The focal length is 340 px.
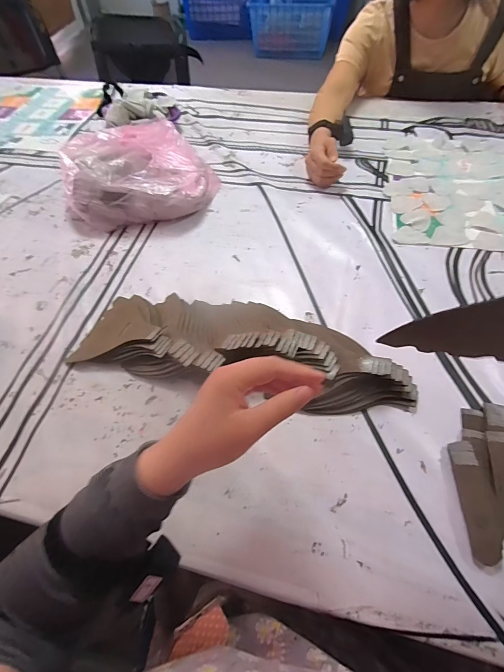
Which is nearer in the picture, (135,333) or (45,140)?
(135,333)

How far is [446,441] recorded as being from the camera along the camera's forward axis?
439 millimetres

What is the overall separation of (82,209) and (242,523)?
653mm

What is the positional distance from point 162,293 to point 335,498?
1.388 feet

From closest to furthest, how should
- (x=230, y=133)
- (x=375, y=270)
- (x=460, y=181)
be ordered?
(x=375, y=270), (x=460, y=181), (x=230, y=133)

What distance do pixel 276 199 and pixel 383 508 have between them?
608 millimetres

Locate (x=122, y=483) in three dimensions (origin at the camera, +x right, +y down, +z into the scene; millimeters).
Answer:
(-107, 121, 282)

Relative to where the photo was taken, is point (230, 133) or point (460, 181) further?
point (230, 133)

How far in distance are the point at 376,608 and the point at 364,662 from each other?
133 mm

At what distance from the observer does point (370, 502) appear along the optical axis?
405 mm

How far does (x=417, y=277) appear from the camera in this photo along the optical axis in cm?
58.4

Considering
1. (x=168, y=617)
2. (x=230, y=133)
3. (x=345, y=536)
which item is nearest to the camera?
(x=345, y=536)

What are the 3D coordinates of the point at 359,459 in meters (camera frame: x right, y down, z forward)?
(0.135, 0.155, 0.431)

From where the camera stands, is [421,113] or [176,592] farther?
[421,113]

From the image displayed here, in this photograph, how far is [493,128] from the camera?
0.90 m

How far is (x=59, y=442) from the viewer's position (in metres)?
0.47

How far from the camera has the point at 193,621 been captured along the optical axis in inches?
14.77

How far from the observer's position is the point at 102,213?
27.28 inches

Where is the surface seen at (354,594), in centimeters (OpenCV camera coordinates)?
(10.7, 27.0, 35.8)

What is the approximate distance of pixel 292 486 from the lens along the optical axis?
0.42 m

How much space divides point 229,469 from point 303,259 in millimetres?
384

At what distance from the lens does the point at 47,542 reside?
0.30 m

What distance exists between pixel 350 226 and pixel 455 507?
501 millimetres
